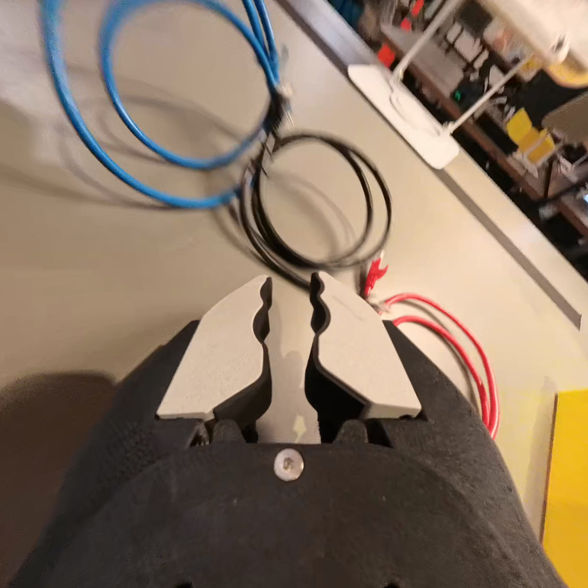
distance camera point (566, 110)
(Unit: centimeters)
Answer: It's roughly 113.2 centimeters from the lens.
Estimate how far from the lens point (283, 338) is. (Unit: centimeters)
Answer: The depth is 17.3 centimeters.
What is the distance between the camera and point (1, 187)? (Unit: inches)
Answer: About 5.4 inches.
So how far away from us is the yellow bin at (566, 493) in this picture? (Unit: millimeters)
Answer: About 206 millimeters.
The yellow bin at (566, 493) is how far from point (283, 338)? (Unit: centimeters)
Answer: It's about 27.3 centimeters.
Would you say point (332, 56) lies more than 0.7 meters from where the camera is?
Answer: no
